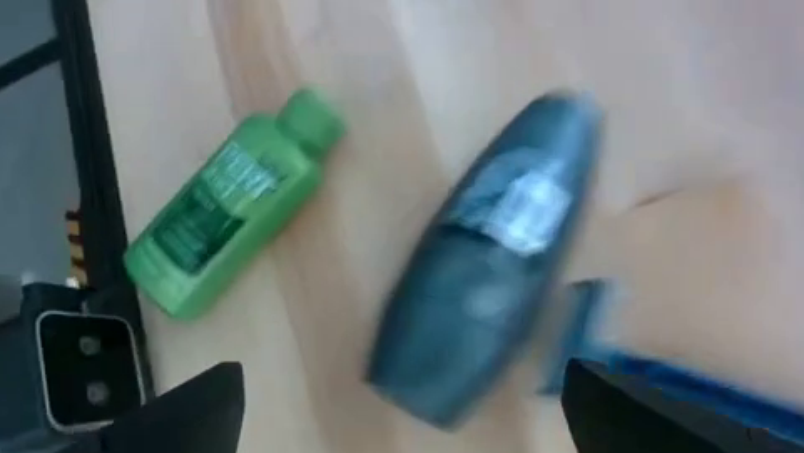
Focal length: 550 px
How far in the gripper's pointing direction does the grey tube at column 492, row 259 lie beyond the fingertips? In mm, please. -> 51 mm
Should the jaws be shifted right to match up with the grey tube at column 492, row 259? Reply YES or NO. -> YES
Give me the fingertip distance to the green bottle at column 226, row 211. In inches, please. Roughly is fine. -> 5 in
